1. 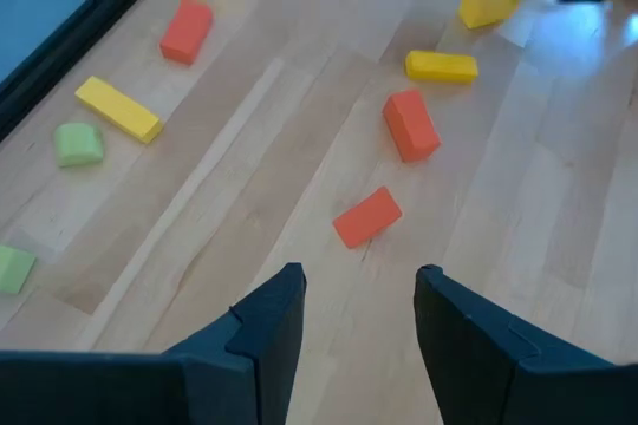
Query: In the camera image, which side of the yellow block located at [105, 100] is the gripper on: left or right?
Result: right
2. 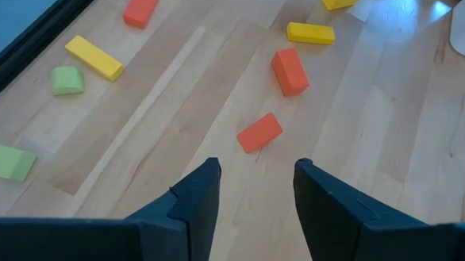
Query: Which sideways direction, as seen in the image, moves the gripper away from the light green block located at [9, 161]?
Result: right
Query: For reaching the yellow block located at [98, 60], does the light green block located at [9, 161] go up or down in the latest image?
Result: up
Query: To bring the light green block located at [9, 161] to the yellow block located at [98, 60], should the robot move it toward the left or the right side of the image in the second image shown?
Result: right
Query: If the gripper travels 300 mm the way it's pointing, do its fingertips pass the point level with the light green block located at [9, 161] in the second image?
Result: yes
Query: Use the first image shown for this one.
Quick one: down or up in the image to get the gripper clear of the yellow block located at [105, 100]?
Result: down
